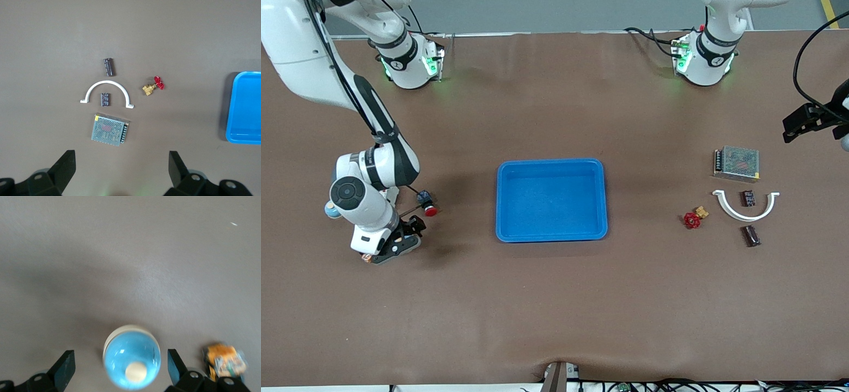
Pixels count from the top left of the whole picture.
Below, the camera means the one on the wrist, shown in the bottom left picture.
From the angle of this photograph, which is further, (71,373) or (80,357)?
(80,357)

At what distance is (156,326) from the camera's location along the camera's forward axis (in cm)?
18.2

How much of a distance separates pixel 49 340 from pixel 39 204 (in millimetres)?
141

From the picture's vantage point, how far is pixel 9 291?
0.534ft

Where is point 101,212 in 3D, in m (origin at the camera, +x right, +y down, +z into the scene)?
(-0.031, -0.085, 0.163)

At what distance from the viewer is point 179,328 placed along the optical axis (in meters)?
0.185

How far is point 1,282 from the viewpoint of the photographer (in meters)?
0.161

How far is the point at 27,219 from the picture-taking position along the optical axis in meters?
0.157

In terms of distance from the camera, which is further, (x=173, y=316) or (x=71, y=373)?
(x=173, y=316)

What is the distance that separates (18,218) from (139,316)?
0.523ft

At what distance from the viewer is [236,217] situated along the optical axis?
0.577 ft

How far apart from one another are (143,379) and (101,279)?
0.107 meters

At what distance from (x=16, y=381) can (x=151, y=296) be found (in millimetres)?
177

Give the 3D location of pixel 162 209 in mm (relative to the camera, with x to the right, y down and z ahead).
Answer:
(33, -91, 168)

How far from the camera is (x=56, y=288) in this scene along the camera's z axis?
167 mm

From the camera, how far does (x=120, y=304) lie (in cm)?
17.5
